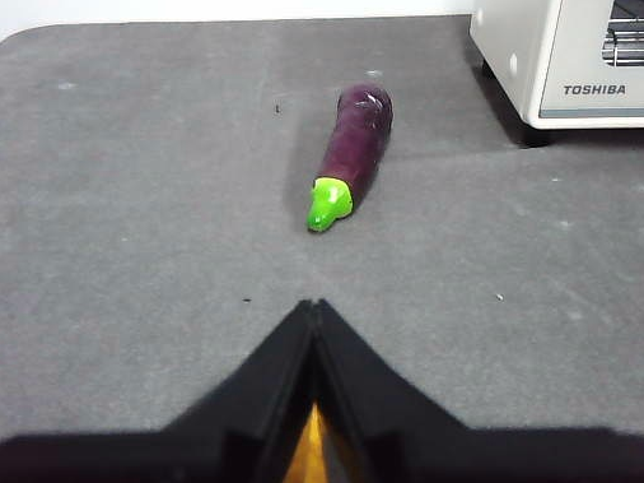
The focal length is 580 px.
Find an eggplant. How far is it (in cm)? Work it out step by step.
Location: (353, 149)
Endpoints: (324, 152), (377, 168)
Apparent size = sqrt((377 - 324)**2 + (168 - 152)**2) = 55 px
Physical size ~ 3.8 cm
Distance from the camera = focal length * physical size / apparent size = 580 * 3.8 / 55 = 40.1 cm
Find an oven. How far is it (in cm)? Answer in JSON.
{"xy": [595, 10], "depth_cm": 36.4}
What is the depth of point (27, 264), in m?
0.344
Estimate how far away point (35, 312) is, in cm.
30.9
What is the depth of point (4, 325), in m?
0.302
